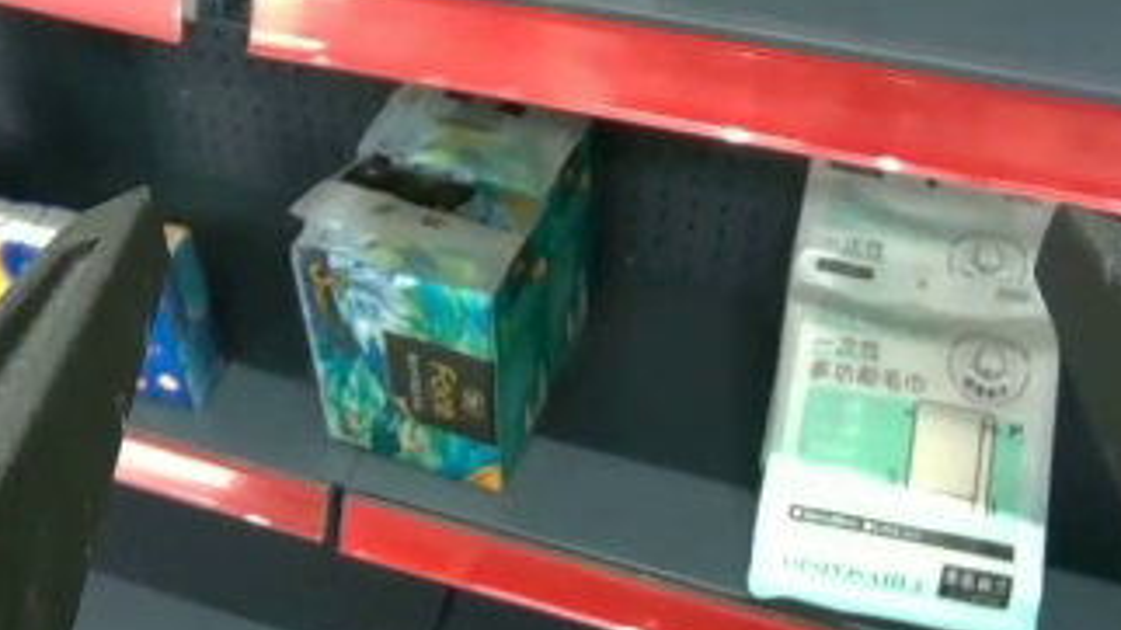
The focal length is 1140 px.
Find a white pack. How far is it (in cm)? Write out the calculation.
Position in the image: (917, 388)
Opposite edges: (778, 386), (1054, 425)
Size in the image = sqrt((1054 - 778)**2 + (425 - 386)**2) = 279 px
True size ~ 17.2 cm
Depth = focal length * true size / size in the image = 1140 * 17.2 / 279 = 70.3 cm
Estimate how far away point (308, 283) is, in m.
0.688
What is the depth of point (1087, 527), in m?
0.772
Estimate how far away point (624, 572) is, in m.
0.721
